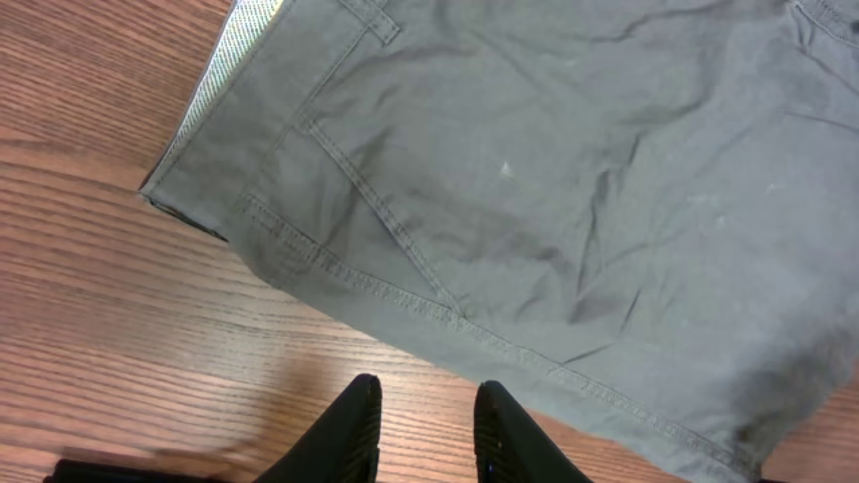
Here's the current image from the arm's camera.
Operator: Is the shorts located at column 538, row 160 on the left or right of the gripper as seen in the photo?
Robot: right
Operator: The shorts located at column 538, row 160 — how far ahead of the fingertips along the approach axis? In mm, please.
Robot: 183 millimetres
